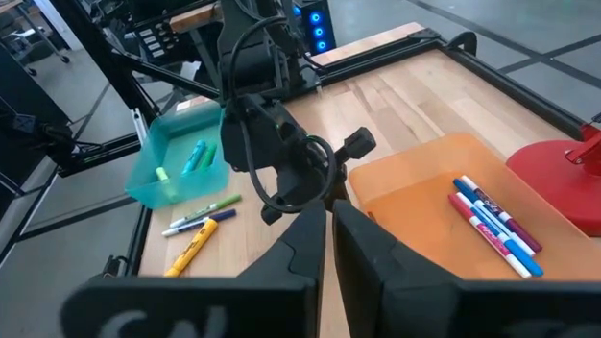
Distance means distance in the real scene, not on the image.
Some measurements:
* **distance from point (209, 107) to point (399, 83):** 17.7 in.
* **point (27, 287) camera range:** 70.5 in.
* **depth at point (253, 54):** 14.0 in.
* **camera depth of point (23, 203):** 97.2 in.
* **closer to viewer point (228, 206) vs point (399, 83):** Point (228, 206).
